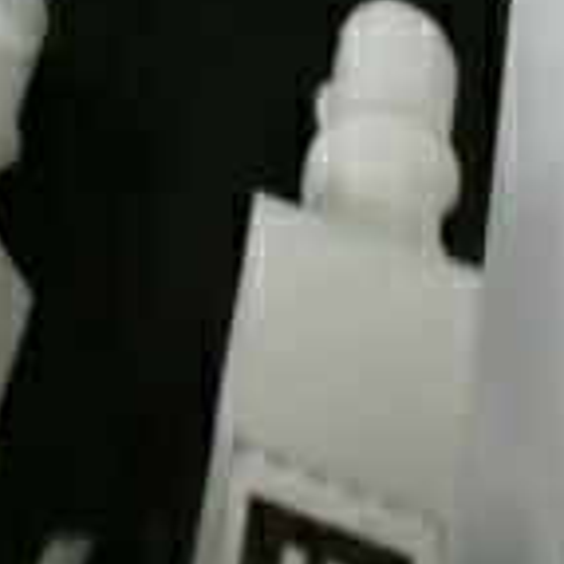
the point at (1, 57) distance from lens: 0.105 m
nearer item, the point at (455, 179) vs the point at (116, 305): the point at (455, 179)
range to the point at (238, 199): 0.117 m
the point at (199, 25) depth from viewpoint: 0.127 m
